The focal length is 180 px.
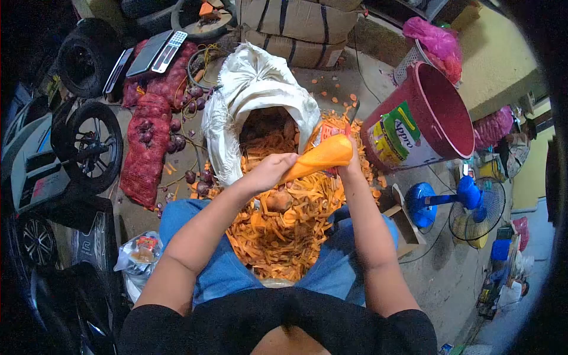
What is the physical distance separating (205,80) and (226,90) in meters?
0.520

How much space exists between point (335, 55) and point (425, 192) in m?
1.038

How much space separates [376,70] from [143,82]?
161.6 centimetres

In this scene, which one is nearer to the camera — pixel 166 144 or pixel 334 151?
pixel 334 151

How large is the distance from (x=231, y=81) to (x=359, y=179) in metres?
0.543

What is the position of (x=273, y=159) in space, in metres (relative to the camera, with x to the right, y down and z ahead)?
(-0.016, -0.038, 0.320)

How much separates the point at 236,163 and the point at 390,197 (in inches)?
33.68

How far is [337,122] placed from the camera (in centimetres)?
93.7

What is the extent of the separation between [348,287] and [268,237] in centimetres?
35.2

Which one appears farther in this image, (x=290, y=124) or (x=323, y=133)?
(x=290, y=124)

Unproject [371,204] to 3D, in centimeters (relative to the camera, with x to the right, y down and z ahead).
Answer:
(17.7, 4.5, 32.7)

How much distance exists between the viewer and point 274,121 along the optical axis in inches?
30.11

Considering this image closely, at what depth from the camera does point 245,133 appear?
30.85 inches

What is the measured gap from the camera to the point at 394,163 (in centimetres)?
78.3

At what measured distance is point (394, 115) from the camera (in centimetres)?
61.9

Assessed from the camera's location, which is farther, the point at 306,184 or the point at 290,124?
the point at 290,124

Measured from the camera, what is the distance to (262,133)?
770mm

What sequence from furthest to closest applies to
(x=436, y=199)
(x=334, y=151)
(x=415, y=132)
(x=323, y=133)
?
(x=436, y=199) > (x=415, y=132) > (x=323, y=133) > (x=334, y=151)

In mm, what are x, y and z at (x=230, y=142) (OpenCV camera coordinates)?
(-195, -148, 664)

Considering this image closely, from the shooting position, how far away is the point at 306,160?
0.329 m

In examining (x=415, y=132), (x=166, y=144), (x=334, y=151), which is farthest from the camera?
(x=166, y=144)

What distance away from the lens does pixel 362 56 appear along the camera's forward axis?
1073 millimetres

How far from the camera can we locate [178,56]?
0.762 metres
